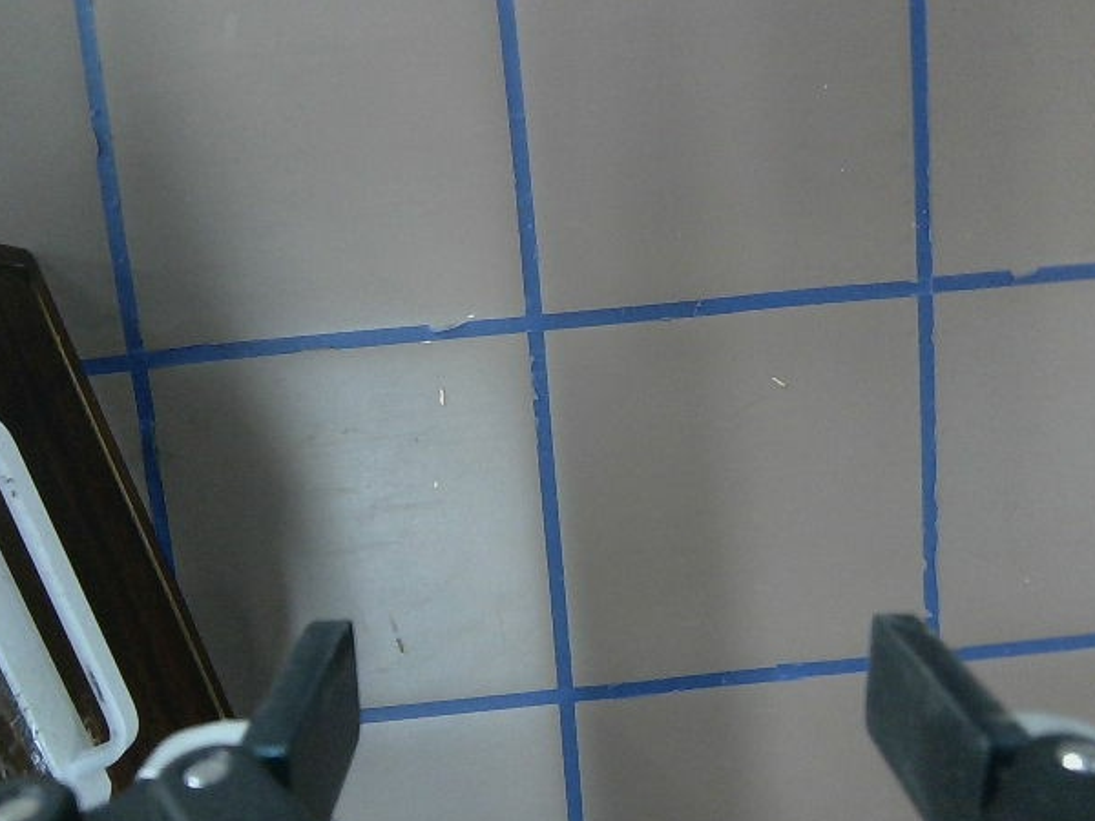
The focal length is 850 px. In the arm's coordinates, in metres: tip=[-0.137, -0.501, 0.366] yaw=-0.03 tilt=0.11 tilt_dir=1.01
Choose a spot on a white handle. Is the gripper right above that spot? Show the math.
White handle: at (79, 763)
Spot straight below the gripper: (550, 428)
Offset right in the picture ~ -0.212 m
Offset up in the picture ~ -0.127 m
Picture right, in the arm's axes = (cos(yaw), sin(yaw)) = (cos(-0.03), sin(-0.03)) = (1.000, -0.030)
Picture up, in the arm's axes = (-sin(yaw), cos(yaw)) = (0.030, 1.000)
Move = offset right * picture right + offset up * picture up = -0.212 * (1.000, -0.030) + (-0.127) * (0.030, 1.000) = (-0.216, -0.121) m
Target = tip + move = (-0.137, -0.501) + (-0.216, -0.121) = (-0.353, -0.622) m
Distance to move = sqrt((-0.216)**2 + (-0.121)**2) = 0.248 m
Lined up (within 0.02 m)? 0.248 >= 0.02, so no
